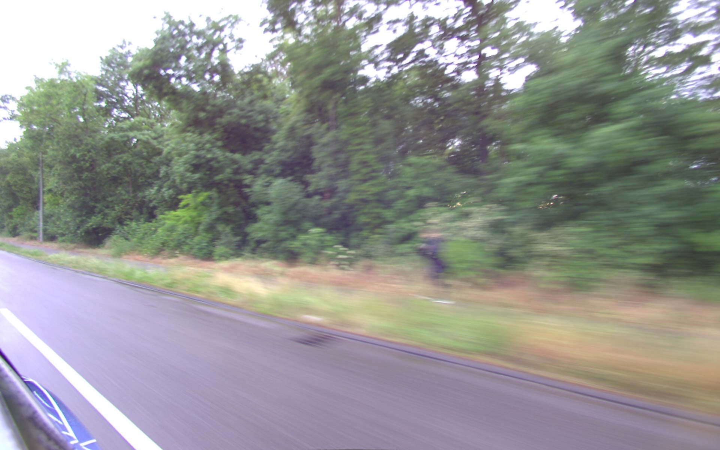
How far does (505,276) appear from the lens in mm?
11459

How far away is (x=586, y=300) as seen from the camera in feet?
25.8

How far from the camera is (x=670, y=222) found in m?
8.43

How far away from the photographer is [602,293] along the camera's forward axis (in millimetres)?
7702

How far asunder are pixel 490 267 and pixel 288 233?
31.4 feet

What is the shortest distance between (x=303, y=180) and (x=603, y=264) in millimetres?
16797

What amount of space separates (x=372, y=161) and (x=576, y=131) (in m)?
7.24

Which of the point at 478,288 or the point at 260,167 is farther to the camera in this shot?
the point at 260,167

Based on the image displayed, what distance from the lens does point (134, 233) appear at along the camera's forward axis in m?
32.1

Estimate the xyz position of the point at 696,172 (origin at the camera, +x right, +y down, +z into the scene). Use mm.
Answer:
(9842, -1439, 10771)

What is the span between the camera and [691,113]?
8654 mm

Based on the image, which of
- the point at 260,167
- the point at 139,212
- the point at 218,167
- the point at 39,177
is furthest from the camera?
the point at 39,177

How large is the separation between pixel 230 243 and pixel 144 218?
16.9 m

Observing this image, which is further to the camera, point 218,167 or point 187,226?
point 187,226

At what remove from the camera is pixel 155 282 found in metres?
11.2

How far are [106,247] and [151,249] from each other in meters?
11.2

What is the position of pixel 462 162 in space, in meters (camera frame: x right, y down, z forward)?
(7.02, -3.82, 24.17)

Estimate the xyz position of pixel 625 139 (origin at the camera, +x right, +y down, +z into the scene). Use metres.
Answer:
(6.05, -1.82, 8.35)

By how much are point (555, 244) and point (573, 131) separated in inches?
132

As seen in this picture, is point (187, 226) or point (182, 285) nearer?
point (182, 285)

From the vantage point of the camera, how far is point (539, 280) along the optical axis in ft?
29.4

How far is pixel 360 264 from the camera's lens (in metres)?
14.6

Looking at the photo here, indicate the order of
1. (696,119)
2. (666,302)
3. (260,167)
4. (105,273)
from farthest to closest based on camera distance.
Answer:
(260,167) > (105,273) > (696,119) > (666,302)
